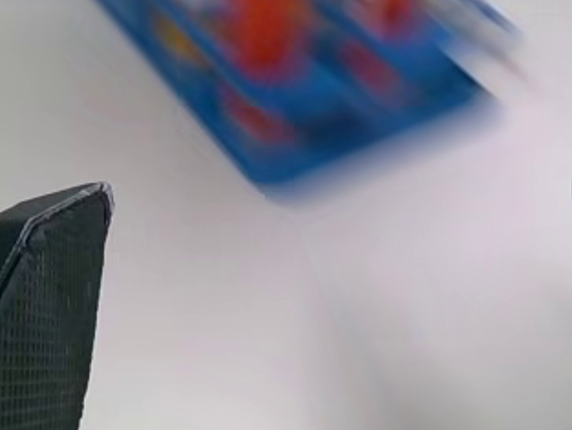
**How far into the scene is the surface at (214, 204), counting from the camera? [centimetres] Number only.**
28.7

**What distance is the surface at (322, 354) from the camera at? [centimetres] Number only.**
23.8

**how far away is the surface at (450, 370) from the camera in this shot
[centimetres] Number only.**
23.4

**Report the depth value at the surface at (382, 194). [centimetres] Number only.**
29.1

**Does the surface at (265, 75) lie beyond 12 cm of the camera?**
Yes

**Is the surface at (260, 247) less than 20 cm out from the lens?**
No

